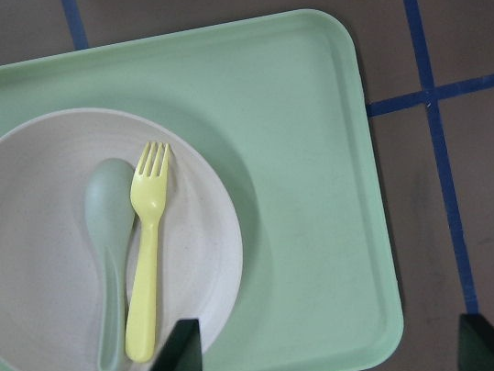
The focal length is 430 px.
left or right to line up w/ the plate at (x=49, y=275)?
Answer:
left
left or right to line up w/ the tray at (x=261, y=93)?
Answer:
left
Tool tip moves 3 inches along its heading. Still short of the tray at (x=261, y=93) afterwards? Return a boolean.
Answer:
true
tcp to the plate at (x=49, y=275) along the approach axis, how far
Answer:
147 millimetres along the approach axis.
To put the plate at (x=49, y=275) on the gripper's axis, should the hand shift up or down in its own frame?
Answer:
The gripper should go down.
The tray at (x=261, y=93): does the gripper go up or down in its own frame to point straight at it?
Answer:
Move up.
